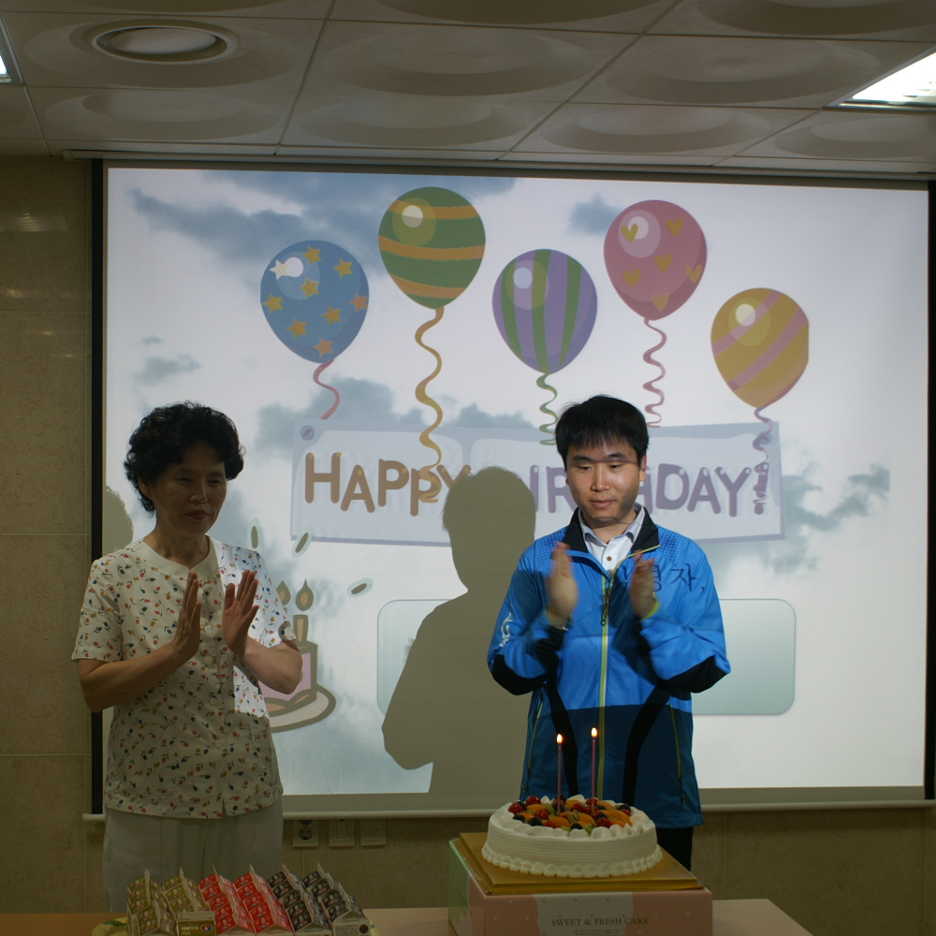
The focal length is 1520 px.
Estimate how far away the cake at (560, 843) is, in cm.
236.0
